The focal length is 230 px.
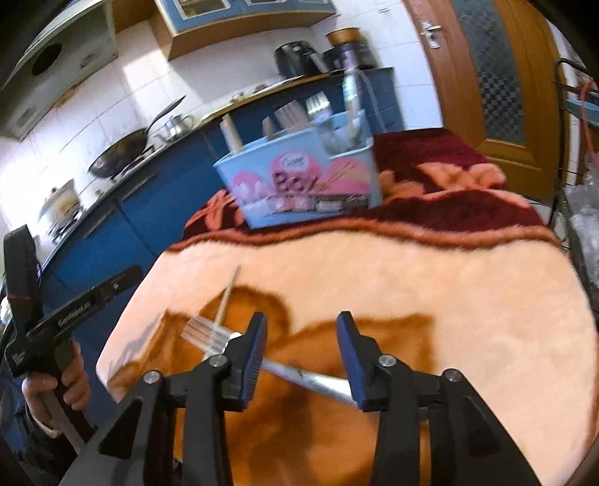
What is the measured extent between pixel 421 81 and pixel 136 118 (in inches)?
64.39

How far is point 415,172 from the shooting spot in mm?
275

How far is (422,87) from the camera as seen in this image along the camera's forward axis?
37.65 inches

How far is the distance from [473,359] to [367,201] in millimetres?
199

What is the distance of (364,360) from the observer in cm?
7.9

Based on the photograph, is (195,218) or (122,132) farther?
(122,132)

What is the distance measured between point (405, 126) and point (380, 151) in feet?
4.223

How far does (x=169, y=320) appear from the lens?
236 millimetres

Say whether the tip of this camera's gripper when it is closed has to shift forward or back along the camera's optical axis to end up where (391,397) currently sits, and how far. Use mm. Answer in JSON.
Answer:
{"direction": "back", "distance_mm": 71}

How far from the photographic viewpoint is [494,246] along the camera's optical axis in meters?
0.144

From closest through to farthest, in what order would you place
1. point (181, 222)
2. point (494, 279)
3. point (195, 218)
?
1. point (494, 279)
2. point (195, 218)
3. point (181, 222)

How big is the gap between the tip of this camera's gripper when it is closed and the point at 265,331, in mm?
23

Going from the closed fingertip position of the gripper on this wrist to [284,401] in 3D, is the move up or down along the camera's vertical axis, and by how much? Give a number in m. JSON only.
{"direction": "down", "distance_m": 0.055}

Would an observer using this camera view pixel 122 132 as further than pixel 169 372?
Yes

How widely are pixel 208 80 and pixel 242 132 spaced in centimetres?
66.1

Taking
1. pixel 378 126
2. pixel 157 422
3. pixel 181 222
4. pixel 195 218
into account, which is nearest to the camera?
pixel 157 422

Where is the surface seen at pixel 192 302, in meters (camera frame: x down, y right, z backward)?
(0.050, -0.125, -0.244)

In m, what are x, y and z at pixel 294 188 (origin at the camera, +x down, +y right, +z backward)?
(-0.083, -0.007, -0.257)

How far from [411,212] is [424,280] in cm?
8.8

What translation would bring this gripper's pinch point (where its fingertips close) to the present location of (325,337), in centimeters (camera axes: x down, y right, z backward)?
(1.8, 1.7, -2.5)

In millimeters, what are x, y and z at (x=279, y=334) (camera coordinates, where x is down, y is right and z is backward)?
(58, -16, -171)

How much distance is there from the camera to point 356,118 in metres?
0.227

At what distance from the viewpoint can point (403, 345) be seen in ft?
0.417

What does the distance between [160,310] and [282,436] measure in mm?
233

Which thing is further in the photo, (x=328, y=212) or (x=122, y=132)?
(x=122, y=132)

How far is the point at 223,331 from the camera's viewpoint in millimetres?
191

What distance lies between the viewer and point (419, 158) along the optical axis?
0.302m
